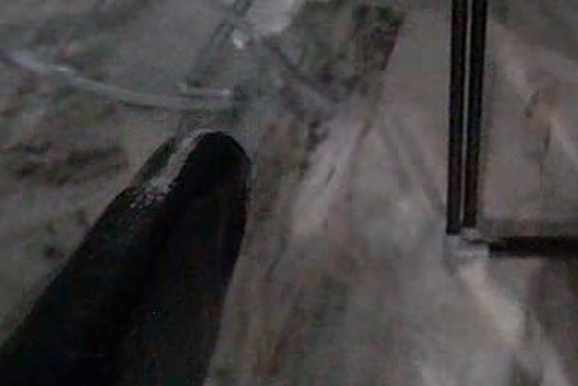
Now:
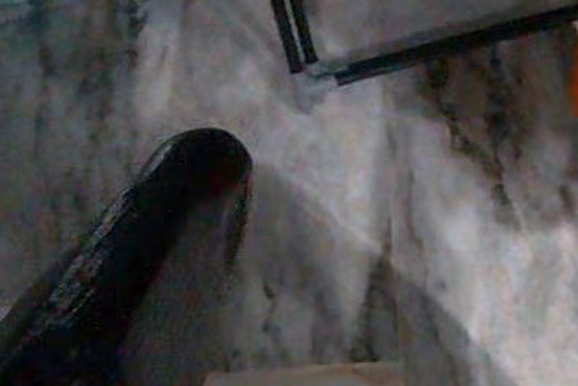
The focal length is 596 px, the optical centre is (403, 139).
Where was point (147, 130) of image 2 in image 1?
[296, 244]
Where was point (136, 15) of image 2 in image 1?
[316, 131]
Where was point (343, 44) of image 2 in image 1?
[501, 213]
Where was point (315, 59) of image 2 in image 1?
[474, 223]
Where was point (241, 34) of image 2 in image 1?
[406, 175]
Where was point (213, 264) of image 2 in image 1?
on the gripper
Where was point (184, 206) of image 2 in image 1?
on the gripper
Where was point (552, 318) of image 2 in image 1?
out of view
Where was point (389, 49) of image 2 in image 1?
[546, 229]
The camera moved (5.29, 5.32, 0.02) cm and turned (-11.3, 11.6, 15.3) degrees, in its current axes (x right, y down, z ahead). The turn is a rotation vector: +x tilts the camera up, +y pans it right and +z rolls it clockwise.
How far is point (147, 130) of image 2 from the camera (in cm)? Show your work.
Match in image 1: (296, 244)
Lens distortion: small
With the camera's turn undone = (296, 244) rotated by (11.3, -11.6, -15.3) degrees = (187, 171)
Disparity in y = 171 - 130 = 41 px
Pixels from centre = 171 - 139 = 32 px
Depth = (focal length * move down - pixels from centre * move ahead) / disparity = (596 * 5.32 - 32 * 0.02) / 41 = (3170.72 - 0.64) / 41 = 3170.08 / 41 = 77.3 cm
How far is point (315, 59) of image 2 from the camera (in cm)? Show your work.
Match in image 1: (474, 223)
Lens distortion: small
With the camera's turn undone = (474, 223) rotated by (11.3, -11.6, -15.3) degrees = (358, 100)
Disparity in x = 358 - 315 = 43 px
Pixels from centre = 358 - 403 = -45 px
Depth = (focal length * move right - pixels from centre * move ahead) / disparity = (596 * 5.29 - (-45) * 0.02) / 43 = (3152.84 - (-0.9)) / 43 = 3153.74 / 43 = 73.3 cm
